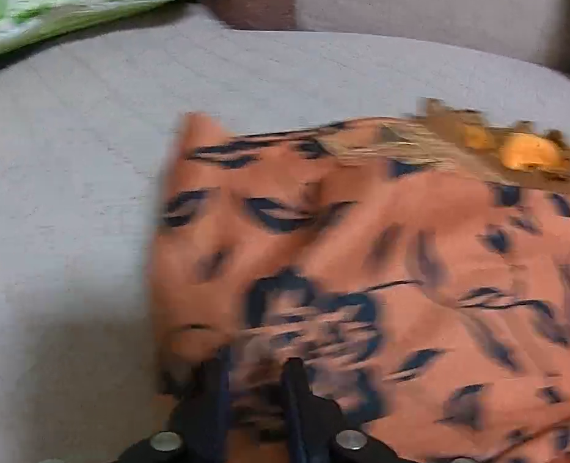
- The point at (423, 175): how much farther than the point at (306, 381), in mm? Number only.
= 85
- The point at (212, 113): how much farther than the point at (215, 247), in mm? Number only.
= 98
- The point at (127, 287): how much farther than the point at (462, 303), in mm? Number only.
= 25
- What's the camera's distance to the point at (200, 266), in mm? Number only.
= 148
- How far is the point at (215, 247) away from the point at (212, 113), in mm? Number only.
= 135
